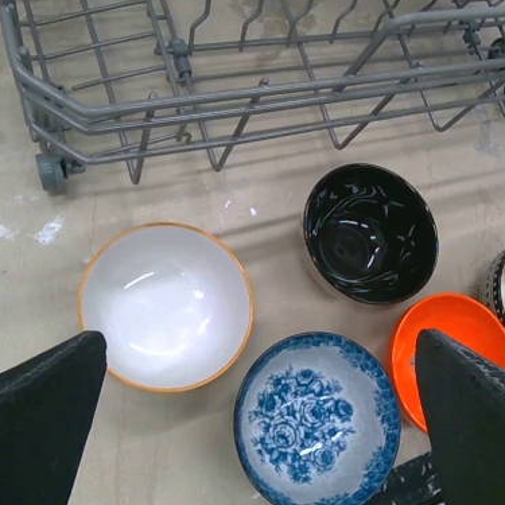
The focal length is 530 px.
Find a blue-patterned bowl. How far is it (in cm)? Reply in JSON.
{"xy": [315, 411], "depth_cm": 39.5}
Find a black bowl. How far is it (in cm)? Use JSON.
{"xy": [369, 229], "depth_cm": 44.4}
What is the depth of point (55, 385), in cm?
11.6
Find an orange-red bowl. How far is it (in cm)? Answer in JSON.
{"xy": [457, 315], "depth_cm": 42.4}
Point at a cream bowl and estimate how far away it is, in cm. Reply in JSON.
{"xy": [166, 292], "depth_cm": 37.7}
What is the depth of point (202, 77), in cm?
44.9
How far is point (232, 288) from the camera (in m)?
0.369
